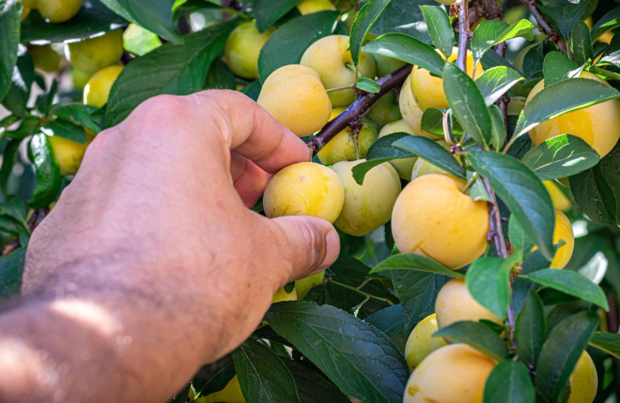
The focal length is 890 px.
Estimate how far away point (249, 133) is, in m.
0.37
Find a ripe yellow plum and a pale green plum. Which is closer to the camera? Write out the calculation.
Ripe yellow plum: at (440, 222), depth ≈ 32.1 cm
Pale green plum: at (367, 198), depth ≈ 39.7 cm
Comparison: 32.1 < 39.7
Closer to the camera: ripe yellow plum
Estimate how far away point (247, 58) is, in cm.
54.2
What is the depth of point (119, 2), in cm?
47.2
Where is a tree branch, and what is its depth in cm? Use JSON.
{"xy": [358, 108], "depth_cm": 41.8}
